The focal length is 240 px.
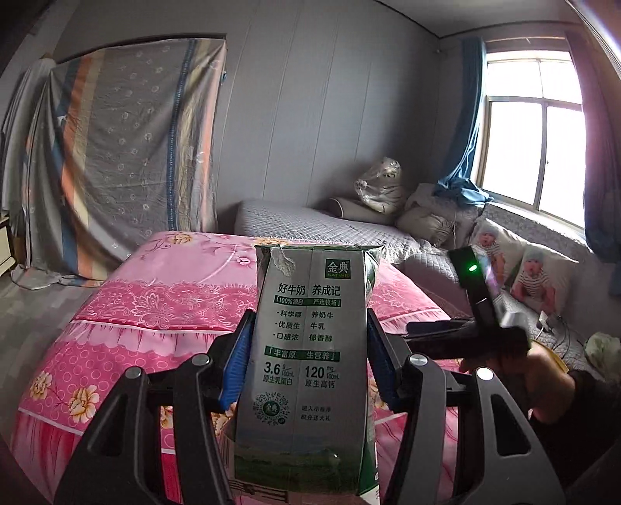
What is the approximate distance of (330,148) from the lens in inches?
79.18

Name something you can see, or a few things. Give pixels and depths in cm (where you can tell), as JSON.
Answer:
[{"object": "blue curtain", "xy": [462, 128], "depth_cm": 161.8}, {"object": "grey quilted couch", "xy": [311, 222]}, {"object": "bright window", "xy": [543, 136]}, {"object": "striped grey cloth", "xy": [128, 155], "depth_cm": 104.8}, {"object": "milk carton", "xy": [311, 350], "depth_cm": 10.4}]

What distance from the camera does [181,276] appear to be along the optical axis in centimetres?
42.0

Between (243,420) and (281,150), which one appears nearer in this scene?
(243,420)

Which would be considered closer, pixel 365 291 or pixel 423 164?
pixel 365 291

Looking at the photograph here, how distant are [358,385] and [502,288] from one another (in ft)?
4.847

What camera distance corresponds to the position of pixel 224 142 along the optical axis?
1697 mm

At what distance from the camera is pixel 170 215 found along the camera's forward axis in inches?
50.42

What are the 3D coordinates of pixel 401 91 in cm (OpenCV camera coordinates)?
(95.6, -169.5, 196.5)

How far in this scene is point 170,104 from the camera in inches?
40.66

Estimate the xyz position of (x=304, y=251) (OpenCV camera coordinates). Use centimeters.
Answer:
(-0.4, -0.1, 13.9)

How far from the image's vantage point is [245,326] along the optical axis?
4.11 inches

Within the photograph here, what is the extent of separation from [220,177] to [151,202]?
0.703 metres

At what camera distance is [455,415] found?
0.203 meters

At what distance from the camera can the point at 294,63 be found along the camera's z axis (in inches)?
62.56

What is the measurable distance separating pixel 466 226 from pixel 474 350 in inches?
70.41

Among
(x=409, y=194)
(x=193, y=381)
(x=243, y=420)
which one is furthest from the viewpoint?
(x=409, y=194)

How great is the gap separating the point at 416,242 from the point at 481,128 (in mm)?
1498
